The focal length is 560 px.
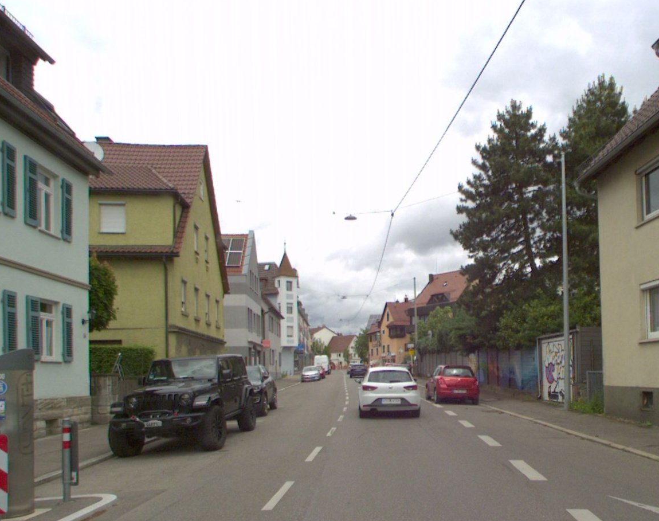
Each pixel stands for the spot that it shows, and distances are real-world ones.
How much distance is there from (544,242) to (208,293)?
55.2 ft

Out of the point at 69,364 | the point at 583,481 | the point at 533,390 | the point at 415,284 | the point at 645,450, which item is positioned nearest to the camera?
the point at 583,481

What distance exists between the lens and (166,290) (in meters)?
23.6

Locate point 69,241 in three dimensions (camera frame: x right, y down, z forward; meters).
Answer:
(-6.32, -0.33, 15.27)

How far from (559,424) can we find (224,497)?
941 centimetres

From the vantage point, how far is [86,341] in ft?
51.4

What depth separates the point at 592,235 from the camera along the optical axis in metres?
19.9

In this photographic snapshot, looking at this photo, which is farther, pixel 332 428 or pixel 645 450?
pixel 332 428

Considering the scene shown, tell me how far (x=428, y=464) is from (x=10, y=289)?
9724 mm

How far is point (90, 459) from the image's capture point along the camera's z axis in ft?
33.7

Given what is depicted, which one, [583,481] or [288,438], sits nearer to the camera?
[583,481]

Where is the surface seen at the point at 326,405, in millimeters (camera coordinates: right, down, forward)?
(-60, 5341, 20437)

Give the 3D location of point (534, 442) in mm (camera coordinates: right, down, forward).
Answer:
(3994, 3442, 9960)

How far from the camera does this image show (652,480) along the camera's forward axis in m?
6.48

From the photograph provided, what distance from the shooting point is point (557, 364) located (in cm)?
1828

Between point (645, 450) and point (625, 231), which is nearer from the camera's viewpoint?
point (645, 450)

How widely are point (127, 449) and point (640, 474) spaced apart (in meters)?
8.93

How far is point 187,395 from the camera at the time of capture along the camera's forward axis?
424 inches

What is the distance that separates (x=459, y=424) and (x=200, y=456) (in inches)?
245

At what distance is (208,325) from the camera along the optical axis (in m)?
29.3

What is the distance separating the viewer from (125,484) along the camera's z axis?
7.77m

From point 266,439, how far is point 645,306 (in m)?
9.56

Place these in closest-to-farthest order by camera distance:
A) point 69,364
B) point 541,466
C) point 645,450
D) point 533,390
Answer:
1. point 541,466
2. point 645,450
3. point 69,364
4. point 533,390
